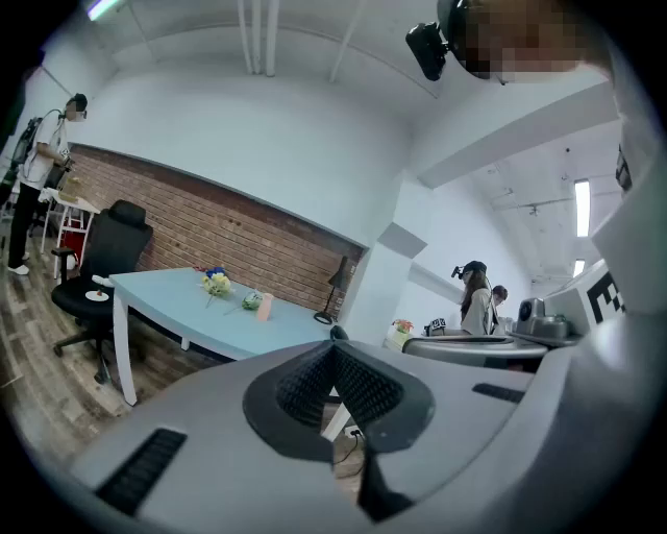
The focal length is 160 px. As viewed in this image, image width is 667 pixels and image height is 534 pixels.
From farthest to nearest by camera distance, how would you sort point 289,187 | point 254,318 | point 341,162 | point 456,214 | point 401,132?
point 456,214 → point 401,132 → point 341,162 → point 289,187 → point 254,318

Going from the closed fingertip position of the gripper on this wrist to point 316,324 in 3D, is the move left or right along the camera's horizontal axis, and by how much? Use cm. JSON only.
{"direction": "left", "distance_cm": 10.8}

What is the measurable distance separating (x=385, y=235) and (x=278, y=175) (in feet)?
3.126

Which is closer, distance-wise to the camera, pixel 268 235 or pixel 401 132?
pixel 268 235

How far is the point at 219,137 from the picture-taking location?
0.933m

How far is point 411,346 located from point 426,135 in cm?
193.7

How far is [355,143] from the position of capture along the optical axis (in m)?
1.263

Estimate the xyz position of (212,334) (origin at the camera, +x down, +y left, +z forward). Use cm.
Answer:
(24.1, 40.6, 43.2)

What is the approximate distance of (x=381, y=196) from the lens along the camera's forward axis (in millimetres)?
1339

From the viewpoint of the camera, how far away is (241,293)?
3.120 ft

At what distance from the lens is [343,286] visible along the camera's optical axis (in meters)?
1.128

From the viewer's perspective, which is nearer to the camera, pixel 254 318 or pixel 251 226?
pixel 254 318

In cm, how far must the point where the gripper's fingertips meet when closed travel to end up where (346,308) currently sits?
121.1

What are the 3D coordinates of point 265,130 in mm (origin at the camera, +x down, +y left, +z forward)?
(-1124, 562, 1038)

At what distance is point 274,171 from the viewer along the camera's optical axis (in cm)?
107.9

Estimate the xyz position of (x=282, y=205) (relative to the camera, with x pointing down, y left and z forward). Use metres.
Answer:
(-0.429, 0.363, 1.105)

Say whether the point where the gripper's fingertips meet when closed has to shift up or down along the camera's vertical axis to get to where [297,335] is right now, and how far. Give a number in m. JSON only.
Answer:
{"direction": "down", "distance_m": 0.302}

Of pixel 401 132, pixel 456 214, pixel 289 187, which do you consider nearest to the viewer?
pixel 289 187

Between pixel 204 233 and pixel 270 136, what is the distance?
97.0cm

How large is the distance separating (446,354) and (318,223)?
1177 millimetres

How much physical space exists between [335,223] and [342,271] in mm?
383

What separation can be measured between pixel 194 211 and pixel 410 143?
231.0 cm

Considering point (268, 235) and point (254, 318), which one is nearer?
point (254, 318)

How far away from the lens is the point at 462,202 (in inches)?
64.94

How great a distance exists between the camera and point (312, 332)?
2.740 feet

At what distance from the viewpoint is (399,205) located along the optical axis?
3.693 ft

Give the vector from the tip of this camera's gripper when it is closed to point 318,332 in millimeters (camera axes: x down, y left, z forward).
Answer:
(346, 85, 757)
